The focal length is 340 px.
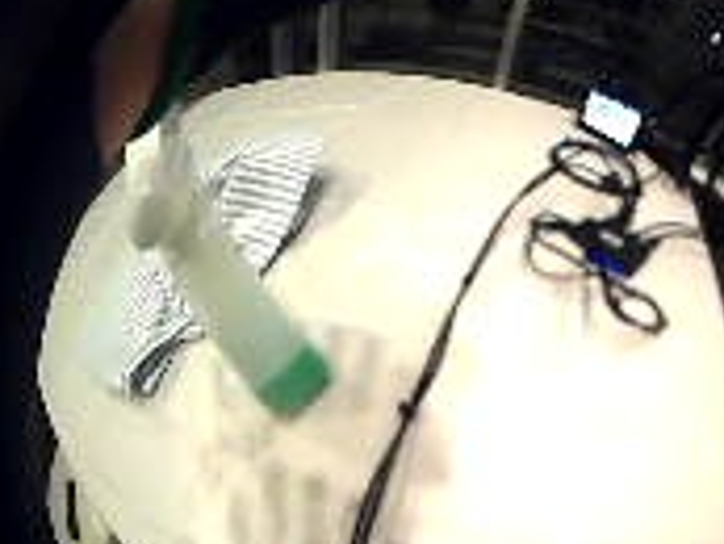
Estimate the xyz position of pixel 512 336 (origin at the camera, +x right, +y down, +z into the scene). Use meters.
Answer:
(0.113, 0.049, 0.239)

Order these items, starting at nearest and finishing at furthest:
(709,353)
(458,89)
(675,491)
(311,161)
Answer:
(675,491)
(709,353)
(311,161)
(458,89)

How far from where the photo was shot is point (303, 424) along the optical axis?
0.228 meters

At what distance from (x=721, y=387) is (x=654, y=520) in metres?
0.160

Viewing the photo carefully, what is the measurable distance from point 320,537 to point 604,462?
19.8 centimetres

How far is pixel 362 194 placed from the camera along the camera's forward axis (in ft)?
1.312

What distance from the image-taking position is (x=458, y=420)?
0.677 ft

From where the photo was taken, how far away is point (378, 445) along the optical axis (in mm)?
206

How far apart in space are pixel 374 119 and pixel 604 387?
1.749ft

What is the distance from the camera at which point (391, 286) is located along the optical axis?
0.294 meters

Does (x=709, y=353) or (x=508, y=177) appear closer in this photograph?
(x=709, y=353)

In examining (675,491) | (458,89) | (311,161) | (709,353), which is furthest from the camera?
(458,89)

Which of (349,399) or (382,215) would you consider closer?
(349,399)

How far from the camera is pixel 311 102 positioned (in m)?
0.683

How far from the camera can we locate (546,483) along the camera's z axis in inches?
6.43

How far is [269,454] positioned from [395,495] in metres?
0.093

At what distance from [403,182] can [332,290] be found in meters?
0.173

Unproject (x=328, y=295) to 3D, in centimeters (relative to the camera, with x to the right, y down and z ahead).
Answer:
(-2.9, 1.8, 30.1)

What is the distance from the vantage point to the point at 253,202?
0.354 meters

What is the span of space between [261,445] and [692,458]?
326 mm

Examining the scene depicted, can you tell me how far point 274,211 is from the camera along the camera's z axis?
0.353m

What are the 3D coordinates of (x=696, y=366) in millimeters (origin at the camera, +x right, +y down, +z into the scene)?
(287, 76, 188)

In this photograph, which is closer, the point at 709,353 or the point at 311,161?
the point at 709,353
